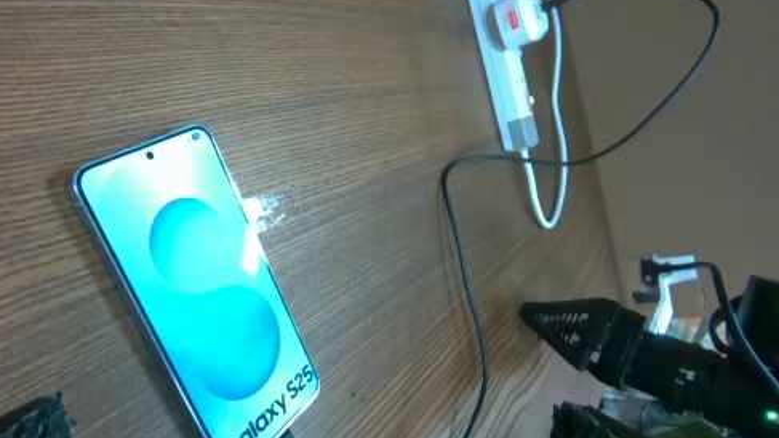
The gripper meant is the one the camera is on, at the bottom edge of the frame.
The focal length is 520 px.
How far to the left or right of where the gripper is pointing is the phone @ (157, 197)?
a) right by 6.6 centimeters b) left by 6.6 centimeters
b) left by 6.6 centimeters
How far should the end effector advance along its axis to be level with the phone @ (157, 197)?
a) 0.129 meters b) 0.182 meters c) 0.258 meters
a) 0.129 meters
